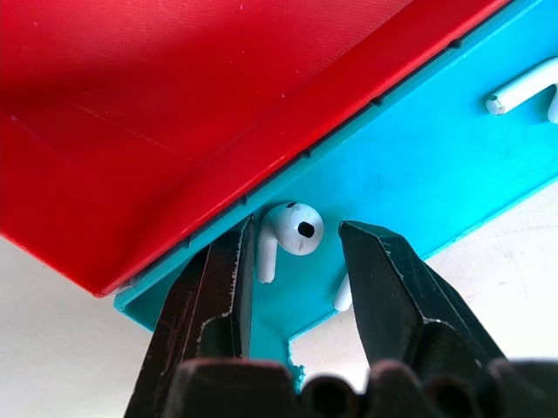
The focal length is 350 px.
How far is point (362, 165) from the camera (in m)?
0.100
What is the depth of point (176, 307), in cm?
6.4
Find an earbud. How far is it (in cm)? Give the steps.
Position in the image: (293, 225)
Opposite edges: (265, 216), (294, 254)
Span in the image = sqrt((294 - 265)^2 + (254 - 216)^2) = 48 px
True span ≈ 1.4 cm
Depth = focal length * true span / span in the image = 350 * 1.4 / 48 = 10.2 cm
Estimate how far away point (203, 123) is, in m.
0.093
